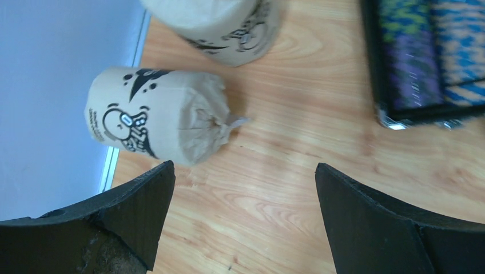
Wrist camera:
[request] How far ahead along the tool axis is the black case @ (446, 115) from the TCP?
A. 4in
B. 3in
C. 2in
D. 6in
[reply] B
[request] Does the black case @ (446, 115) lie on the left-hand or right-hand side of the gripper?
A. left
B. right
[reply] B
[request] Could you estimate how far the tan paper roll @ (157, 114) is from the fingertips of the gripper?
A. 5in
B. 3in
C. 9in
[reply] A
